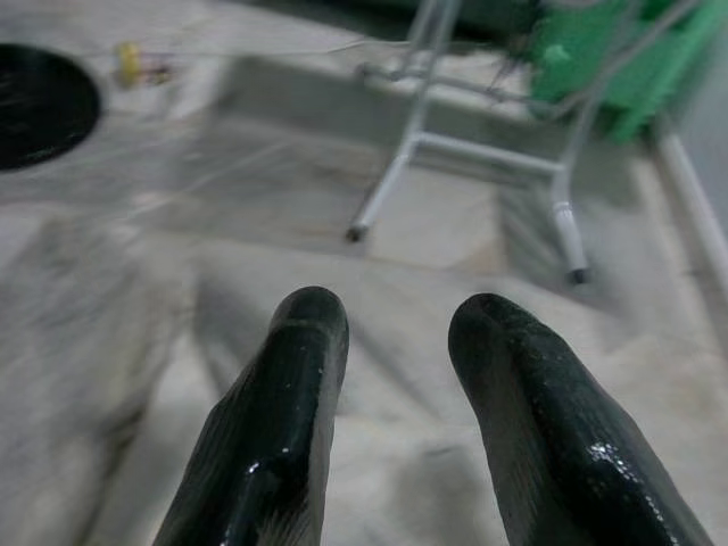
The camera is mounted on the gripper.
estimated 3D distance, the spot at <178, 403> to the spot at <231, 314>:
6.5 inches
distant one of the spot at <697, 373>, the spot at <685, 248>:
the spot at <685, 248>
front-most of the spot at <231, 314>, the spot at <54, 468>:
the spot at <54, 468>
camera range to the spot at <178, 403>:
28.3 inches
